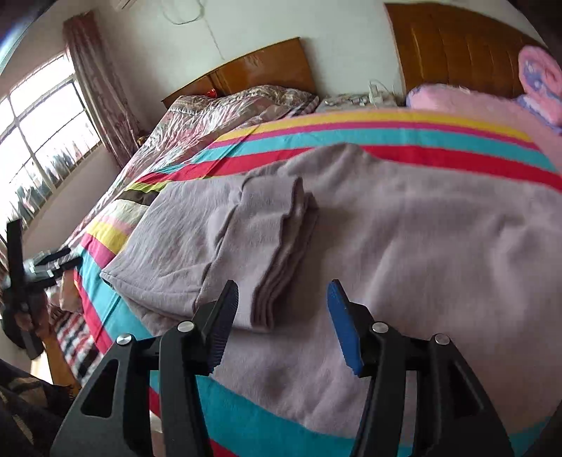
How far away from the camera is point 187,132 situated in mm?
1389

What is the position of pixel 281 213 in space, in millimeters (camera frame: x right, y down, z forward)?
(-1, -16, 186)

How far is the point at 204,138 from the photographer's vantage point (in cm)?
100.1

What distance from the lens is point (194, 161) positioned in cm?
50.0

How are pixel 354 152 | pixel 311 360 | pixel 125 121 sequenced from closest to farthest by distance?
pixel 311 360 → pixel 354 152 → pixel 125 121

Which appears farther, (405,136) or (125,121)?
(125,121)

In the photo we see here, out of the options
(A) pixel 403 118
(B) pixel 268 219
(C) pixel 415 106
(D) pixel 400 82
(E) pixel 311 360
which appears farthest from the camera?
(D) pixel 400 82

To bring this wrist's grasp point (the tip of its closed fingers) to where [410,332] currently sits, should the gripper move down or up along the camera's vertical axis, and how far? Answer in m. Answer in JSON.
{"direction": "down", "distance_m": 0.027}

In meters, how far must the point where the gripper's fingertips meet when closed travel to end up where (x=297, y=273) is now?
0.048

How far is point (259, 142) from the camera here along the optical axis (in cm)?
43.6

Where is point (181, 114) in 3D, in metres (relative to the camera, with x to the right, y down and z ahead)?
(-0.814, -0.948, 1.433)

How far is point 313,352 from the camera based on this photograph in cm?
12.9

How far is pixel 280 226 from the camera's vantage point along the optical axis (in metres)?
0.179

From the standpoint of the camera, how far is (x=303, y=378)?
11.9cm

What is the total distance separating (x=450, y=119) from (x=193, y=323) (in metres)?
0.499

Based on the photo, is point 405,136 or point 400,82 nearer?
point 405,136

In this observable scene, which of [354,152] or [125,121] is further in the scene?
[125,121]

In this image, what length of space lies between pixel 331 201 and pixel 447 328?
0.163 m

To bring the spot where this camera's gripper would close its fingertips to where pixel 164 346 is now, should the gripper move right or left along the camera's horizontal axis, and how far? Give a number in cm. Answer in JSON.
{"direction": "left", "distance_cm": 4.3}

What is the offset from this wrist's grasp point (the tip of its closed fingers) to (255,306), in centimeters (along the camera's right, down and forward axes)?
(-2.0, 1.4, 1.2)

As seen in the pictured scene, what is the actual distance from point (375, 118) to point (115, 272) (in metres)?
0.520

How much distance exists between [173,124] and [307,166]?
1.668m

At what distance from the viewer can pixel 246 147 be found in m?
0.436

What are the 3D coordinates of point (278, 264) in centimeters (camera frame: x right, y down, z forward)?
(-0.3, 2.4, 16.2)

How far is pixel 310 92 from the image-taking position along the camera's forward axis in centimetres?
131.0

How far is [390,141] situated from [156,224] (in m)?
0.375

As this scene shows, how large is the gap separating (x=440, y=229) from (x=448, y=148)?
19.2 centimetres
